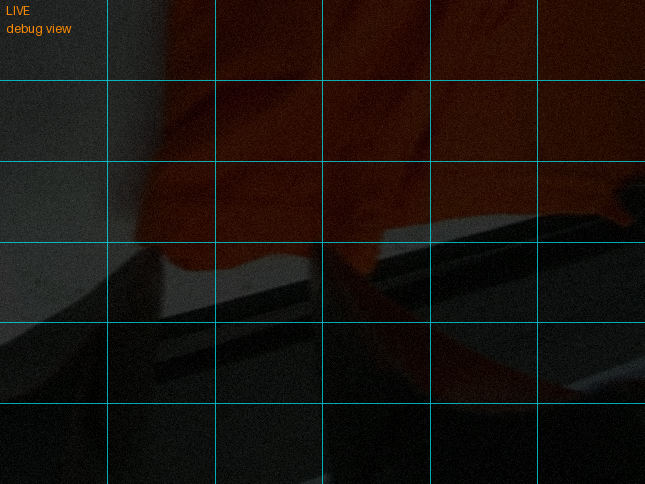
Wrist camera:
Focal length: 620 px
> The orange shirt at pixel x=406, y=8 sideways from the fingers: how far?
Right 5.1 centimeters
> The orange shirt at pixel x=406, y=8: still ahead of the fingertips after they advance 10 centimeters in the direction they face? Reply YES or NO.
NO
